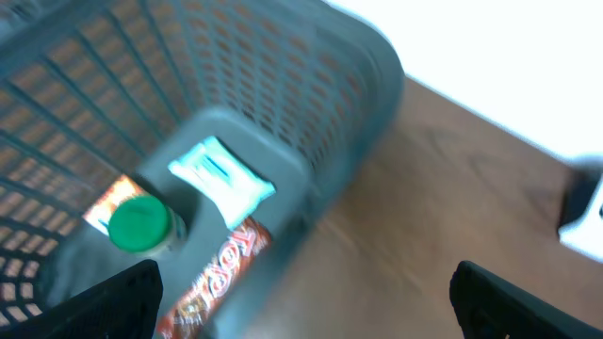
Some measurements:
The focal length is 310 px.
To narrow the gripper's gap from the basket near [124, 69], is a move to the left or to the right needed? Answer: Left.
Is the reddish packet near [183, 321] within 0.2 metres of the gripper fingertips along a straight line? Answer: No.
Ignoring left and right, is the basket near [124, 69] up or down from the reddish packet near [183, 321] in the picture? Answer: Up.
